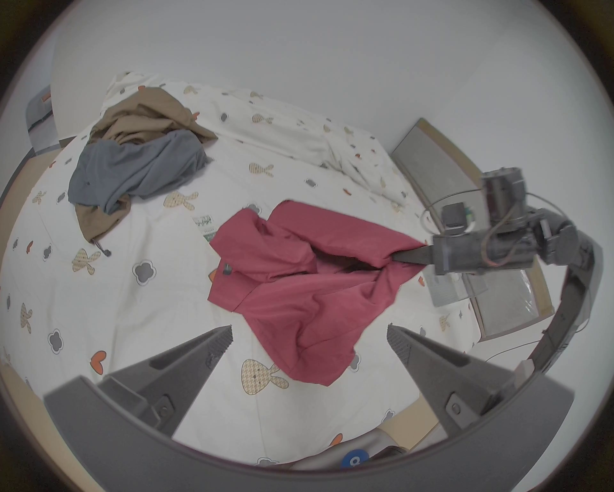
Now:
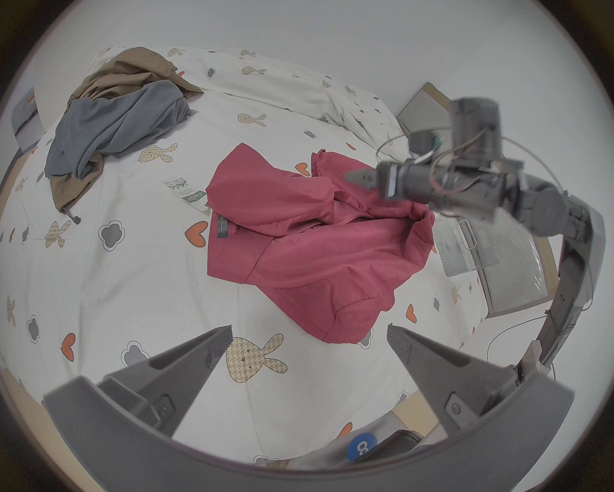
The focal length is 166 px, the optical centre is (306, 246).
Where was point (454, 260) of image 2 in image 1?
[444, 290]
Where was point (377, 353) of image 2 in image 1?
[365, 375]
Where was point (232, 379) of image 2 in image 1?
[245, 391]
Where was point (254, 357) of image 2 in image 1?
[263, 375]
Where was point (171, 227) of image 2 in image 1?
[198, 269]
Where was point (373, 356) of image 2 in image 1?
[361, 377]
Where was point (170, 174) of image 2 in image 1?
[194, 222]
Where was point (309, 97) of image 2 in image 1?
[311, 146]
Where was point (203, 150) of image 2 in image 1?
[221, 200]
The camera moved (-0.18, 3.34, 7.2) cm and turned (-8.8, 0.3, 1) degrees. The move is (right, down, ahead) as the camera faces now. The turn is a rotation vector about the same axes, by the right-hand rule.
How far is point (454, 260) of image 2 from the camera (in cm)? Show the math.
Same point in image 1: (444, 290)
Lens distortion: too large to triangulate
Depth ≈ 50.9 cm
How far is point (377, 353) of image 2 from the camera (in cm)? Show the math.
Same point in image 1: (365, 375)
Lens distortion: too large to triangulate
Depth ≈ 25.2 cm
